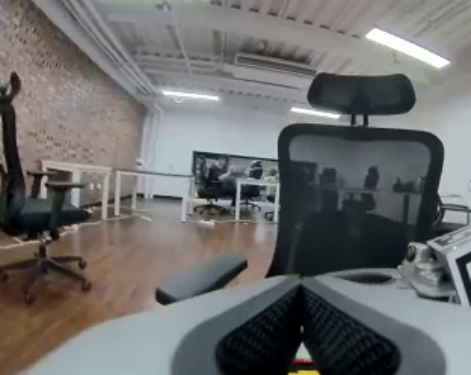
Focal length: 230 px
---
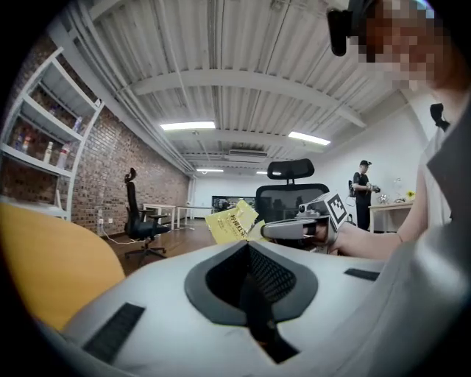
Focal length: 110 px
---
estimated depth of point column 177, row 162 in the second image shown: 4.07 m.
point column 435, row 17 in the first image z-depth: 1.63 m.
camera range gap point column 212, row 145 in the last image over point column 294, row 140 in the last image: 0.58 m.
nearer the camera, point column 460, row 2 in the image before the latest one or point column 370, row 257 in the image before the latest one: Point column 370, row 257 in the image before the latest one.
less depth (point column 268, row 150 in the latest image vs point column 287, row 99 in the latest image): Point column 287, row 99 in the latest image.
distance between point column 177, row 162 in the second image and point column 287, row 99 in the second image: 4.31 m.
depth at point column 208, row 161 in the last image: 4.61 m.
